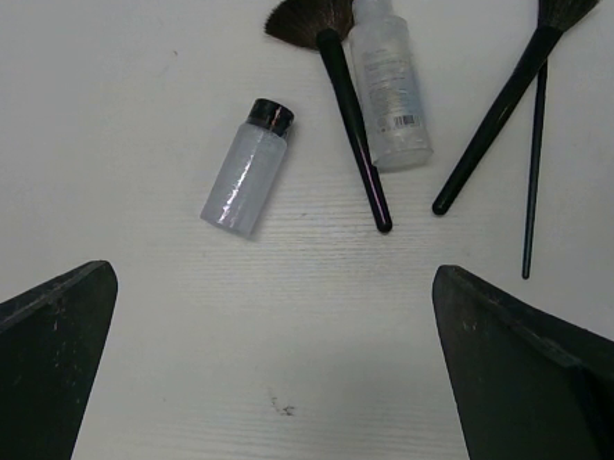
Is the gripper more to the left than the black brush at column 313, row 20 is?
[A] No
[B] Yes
B
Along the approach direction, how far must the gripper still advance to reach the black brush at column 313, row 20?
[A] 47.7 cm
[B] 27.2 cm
B
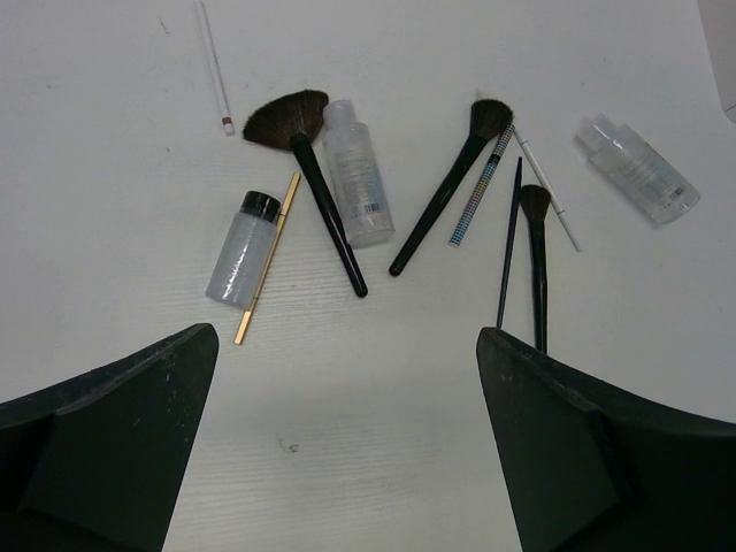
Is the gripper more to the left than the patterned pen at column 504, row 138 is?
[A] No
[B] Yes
B
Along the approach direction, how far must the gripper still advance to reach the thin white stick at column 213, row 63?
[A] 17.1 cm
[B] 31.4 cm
B
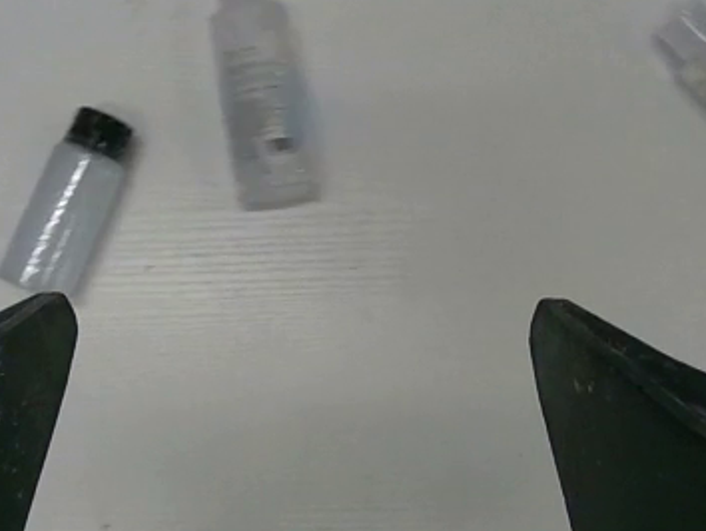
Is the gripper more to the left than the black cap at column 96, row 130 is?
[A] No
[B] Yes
A
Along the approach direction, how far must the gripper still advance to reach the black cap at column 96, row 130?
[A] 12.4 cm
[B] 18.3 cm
B
